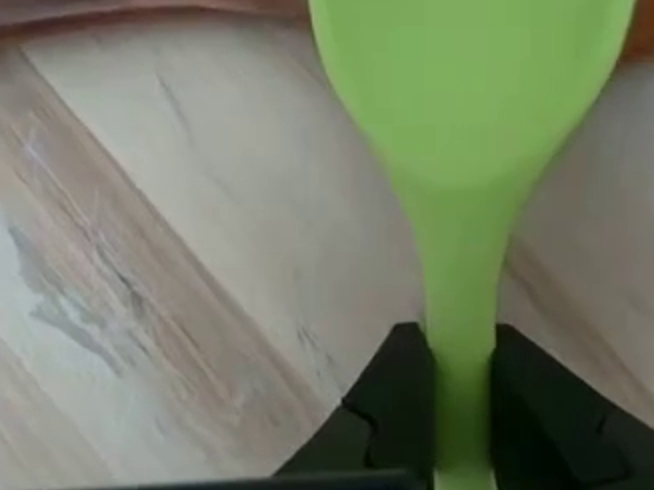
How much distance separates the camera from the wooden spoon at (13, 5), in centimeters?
12.9
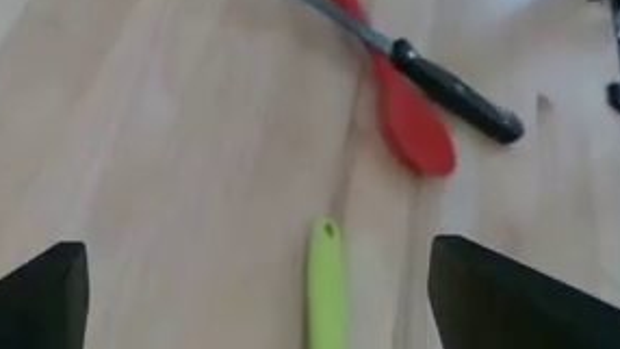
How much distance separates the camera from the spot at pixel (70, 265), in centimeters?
9.2
